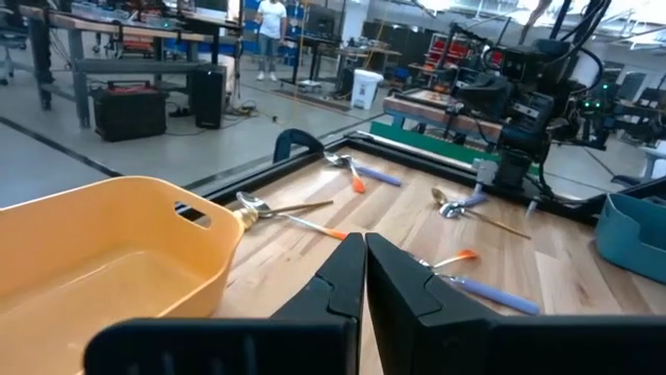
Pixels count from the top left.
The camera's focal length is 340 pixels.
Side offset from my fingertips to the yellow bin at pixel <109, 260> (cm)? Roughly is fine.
22 cm to the left
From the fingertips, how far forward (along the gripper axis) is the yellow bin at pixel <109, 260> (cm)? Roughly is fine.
17 cm
